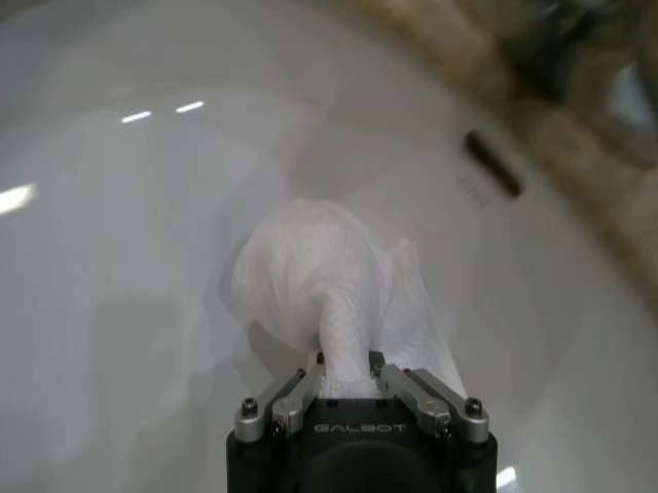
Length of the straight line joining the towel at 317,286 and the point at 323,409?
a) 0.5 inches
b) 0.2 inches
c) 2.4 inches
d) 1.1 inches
c
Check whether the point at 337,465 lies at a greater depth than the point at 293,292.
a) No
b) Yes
a
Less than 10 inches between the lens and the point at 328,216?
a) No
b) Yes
b
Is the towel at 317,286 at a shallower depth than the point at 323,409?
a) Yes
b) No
b
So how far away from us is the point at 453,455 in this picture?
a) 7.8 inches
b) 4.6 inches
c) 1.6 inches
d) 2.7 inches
b
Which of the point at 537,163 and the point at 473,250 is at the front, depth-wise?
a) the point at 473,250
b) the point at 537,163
b
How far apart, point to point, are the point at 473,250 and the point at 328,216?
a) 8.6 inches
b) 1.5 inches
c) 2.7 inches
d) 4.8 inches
d
